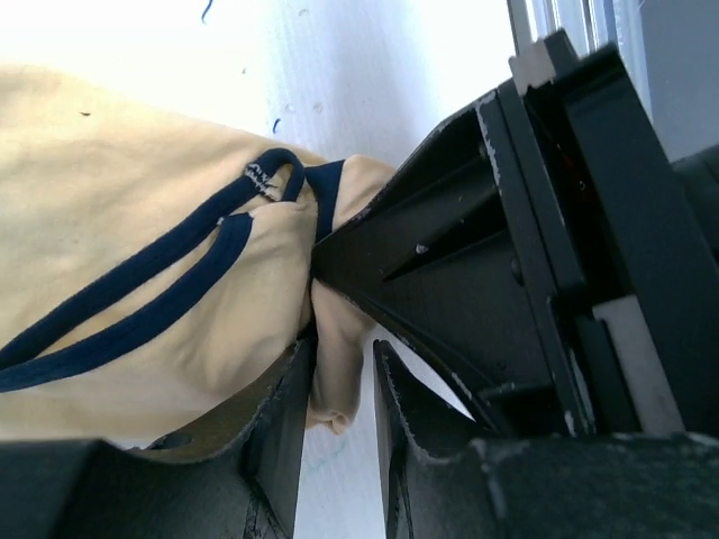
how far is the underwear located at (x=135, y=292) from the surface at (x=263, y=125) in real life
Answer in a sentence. The surface at (x=263, y=125) and the underwear located at (x=135, y=292) sit about 2.7 inches from each other.
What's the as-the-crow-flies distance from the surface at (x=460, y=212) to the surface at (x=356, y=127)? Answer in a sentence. Between the surface at (x=460, y=212) and the surface at (x=356, y=127), the distance is 3.0 inches.
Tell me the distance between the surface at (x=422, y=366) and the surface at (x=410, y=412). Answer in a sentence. Between the surface at (x=422, y=366) and the surface at (x=410, y=412), the distance is 4.1 inches.
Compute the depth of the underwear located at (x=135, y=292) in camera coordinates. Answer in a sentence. The estimated depth of the underwear located at (x=135, y=292) from the camera is 4.9 inches.
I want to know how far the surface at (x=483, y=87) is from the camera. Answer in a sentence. The surface at (x=483, y=87) has a depth from the camera of 7.8 inches.
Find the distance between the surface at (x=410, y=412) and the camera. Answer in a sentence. The camera is separated from the surface at (x=410, y=412) by 3.4 inches.
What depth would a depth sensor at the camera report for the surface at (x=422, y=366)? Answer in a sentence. The photo places the surface at (x=422, y=366) at a depth of 7.4 inches.
